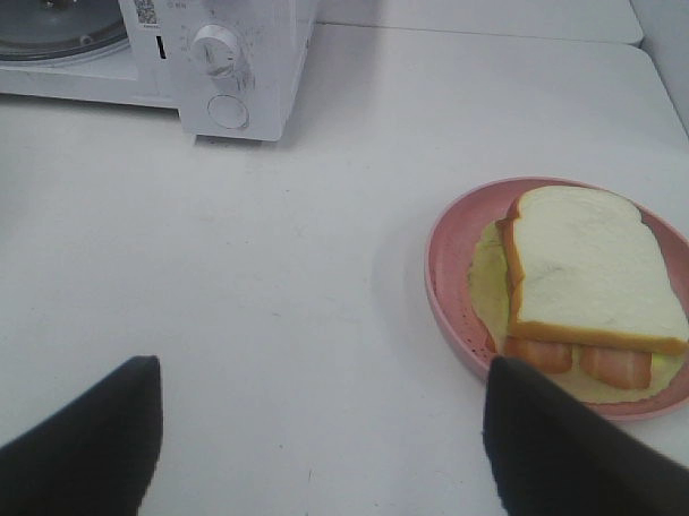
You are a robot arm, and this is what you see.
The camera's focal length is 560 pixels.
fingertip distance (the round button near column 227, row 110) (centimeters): 42.0
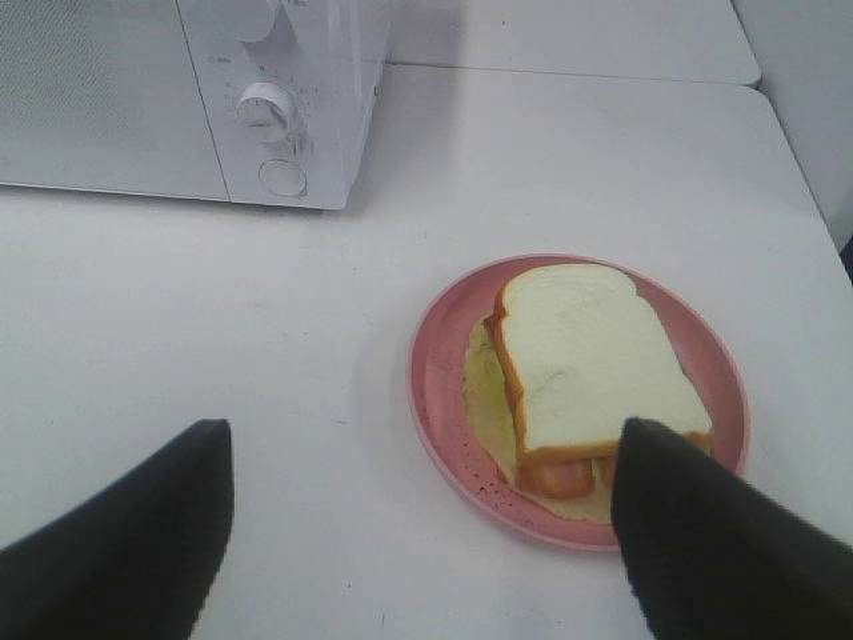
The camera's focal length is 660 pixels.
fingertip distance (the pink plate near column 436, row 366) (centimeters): 32.0
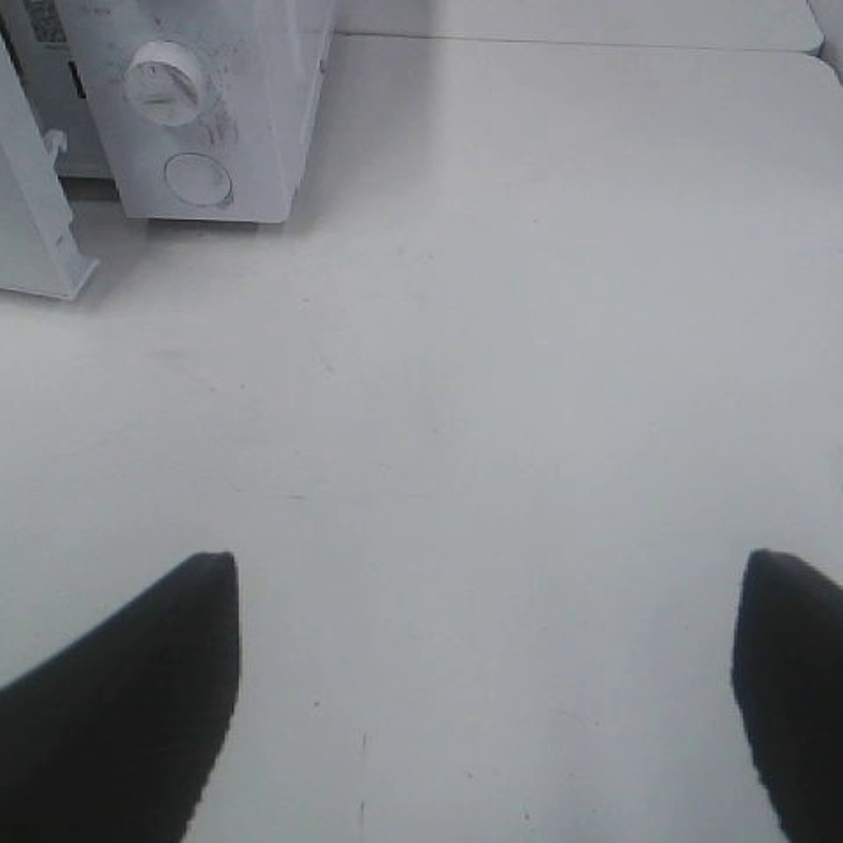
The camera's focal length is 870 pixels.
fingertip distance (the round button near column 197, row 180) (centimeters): 42.8
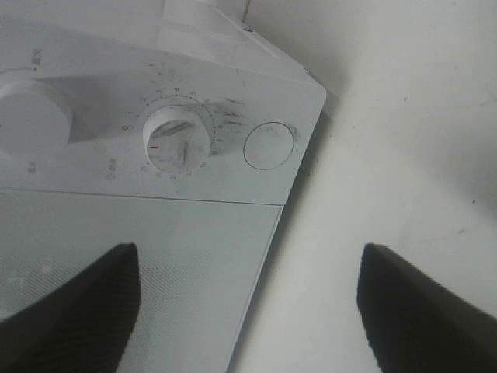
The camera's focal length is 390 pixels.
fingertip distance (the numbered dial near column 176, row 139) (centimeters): 11.5
